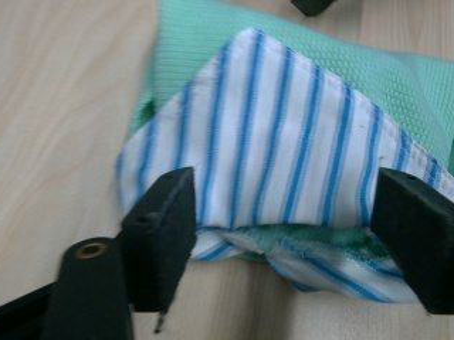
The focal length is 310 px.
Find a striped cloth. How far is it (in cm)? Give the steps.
Position in the image: (285, 139)
Endpoints: (253, 253), (362, 95)
Size in the image = sqrt((362 - 253)**2 + (253 - 95)**2) = 192 px
True size ~ 7.8 cm
Distance from the camera = focal length * true size / size in the image = 310 * 7.8 / 192 = 12.6 cm
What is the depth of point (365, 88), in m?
0.135
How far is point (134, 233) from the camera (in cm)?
6.5
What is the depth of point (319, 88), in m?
0.122
